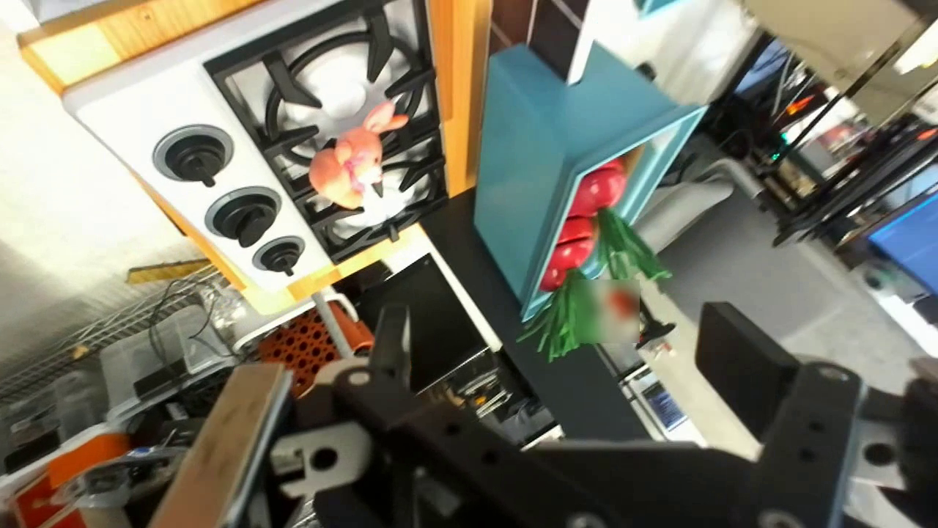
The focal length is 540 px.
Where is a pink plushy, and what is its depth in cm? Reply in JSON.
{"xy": [346, 166], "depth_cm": 38.2}
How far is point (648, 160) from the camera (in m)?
0.399
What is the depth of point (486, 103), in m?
0.412
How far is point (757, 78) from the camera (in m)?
2.125
